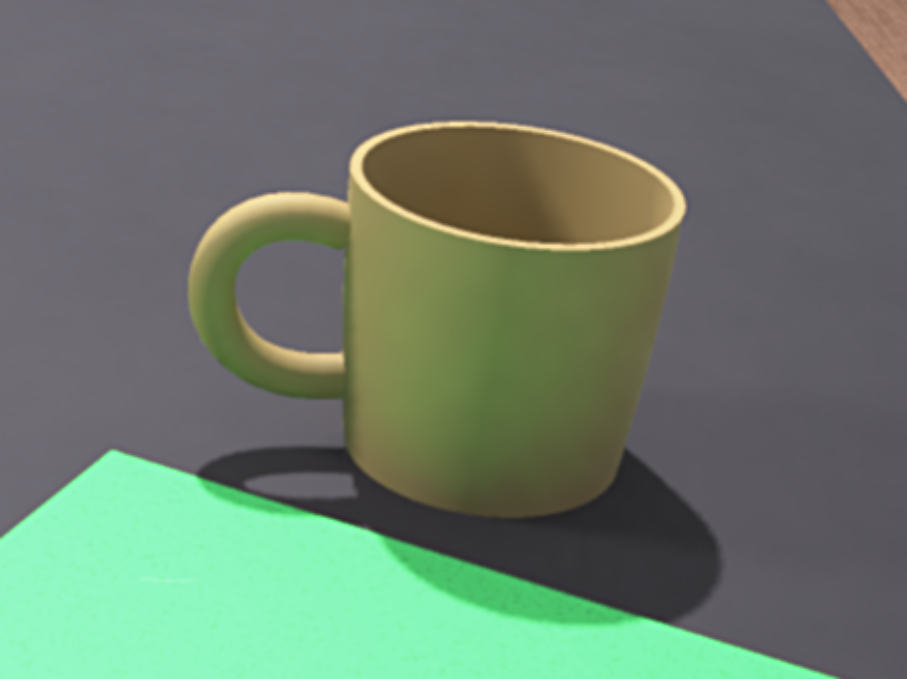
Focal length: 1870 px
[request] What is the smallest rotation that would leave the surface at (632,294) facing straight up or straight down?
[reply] 88°
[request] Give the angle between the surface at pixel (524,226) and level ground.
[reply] 87°
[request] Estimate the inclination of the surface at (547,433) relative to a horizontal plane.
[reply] 85°
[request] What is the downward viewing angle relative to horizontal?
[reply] 26°
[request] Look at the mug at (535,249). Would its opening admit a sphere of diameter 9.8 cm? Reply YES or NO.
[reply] NO
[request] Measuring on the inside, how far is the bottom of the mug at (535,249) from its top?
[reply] 6.1 cm
